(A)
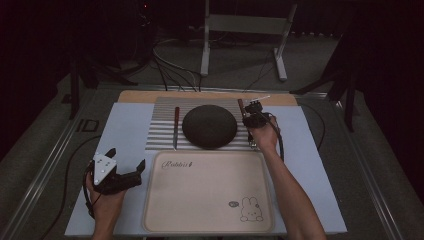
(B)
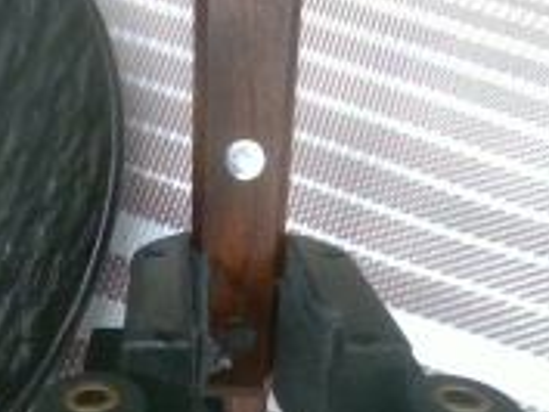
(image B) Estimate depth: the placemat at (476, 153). It's roughly 7.4 inches from the lens.
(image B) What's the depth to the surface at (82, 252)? I'd estimate 5.4 inches.
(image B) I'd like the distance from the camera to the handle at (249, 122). About 3.3 inches.
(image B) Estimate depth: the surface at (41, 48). Close to 6.3 inches.
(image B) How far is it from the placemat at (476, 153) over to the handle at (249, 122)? The distance is about 4.7 inches.
